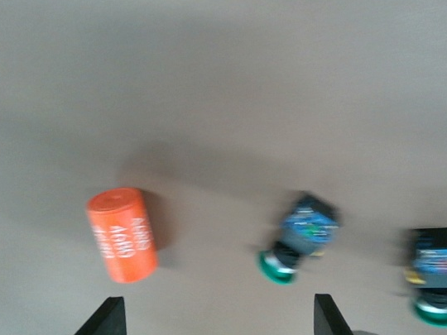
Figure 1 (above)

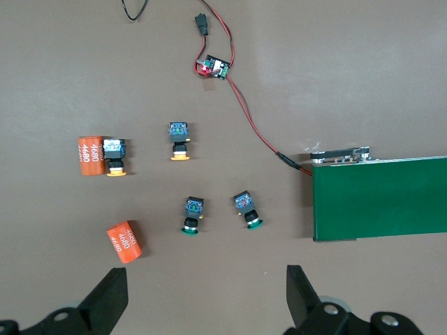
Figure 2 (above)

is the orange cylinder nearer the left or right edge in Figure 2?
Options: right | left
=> left
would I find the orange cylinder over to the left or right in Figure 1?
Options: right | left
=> left
